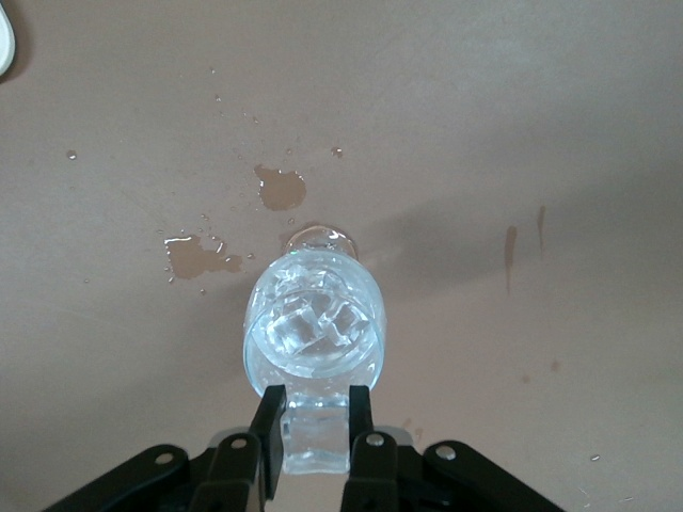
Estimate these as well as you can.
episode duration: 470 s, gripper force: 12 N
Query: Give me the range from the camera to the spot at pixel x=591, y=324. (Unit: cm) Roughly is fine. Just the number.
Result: 39
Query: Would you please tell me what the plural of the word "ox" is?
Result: Oxen
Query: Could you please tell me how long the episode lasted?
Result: 470 s
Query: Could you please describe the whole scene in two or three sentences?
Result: A clear glass holding ice stands on a plain, greyish-beige surface, with two dark gripper fingers at its near side. Small puddles and droplets of liquid are scattered around it. Part of a white object shows at the top left corner.
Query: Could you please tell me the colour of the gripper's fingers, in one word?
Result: Black
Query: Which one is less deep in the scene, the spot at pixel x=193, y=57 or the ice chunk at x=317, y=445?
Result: ice chunk at x=317, y=445
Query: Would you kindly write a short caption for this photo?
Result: A robot gripper reaches towards a clear glass of ice on a wet surface.
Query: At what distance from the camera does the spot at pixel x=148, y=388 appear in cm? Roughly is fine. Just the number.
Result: 39
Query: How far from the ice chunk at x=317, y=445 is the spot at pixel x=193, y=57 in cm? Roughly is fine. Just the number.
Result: 32
